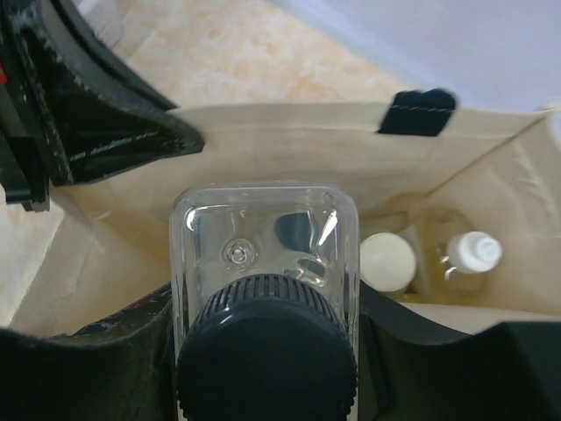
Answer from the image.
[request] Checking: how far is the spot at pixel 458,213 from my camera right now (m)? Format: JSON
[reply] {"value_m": 0.294}
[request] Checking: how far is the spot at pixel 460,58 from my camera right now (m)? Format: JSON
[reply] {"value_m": 0.443}
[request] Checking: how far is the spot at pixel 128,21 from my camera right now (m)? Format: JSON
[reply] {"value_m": 0.496}
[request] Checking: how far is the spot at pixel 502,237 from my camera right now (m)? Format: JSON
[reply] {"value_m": 0.242}
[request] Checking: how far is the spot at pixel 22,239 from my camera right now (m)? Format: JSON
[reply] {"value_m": 0.428}
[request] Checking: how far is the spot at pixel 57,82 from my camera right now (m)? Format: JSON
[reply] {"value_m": 0.134}
